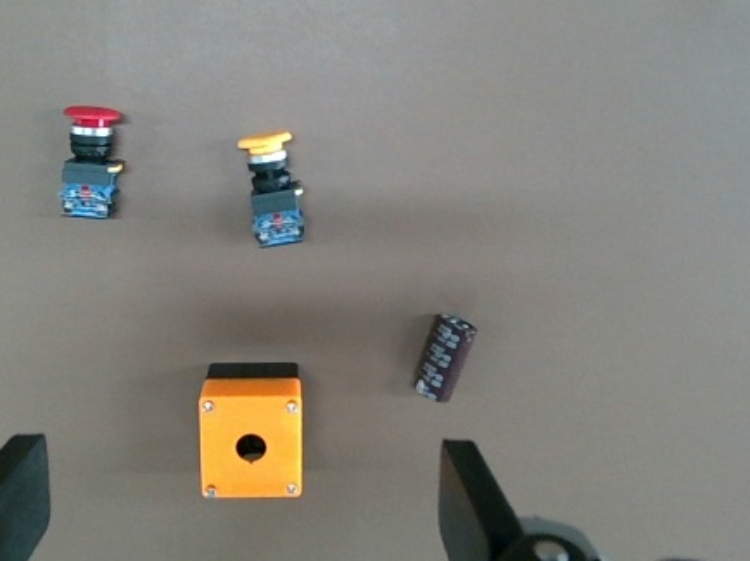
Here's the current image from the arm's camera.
<question>Give me the side offset to the orange box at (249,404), measured from the fingertips.</question>
<answer>0.018 m left, more or less.</answer>
<question>how far do I still have to push forward to be even with the orange box</question>
<answer>Looks like 0.292 m.</answer>
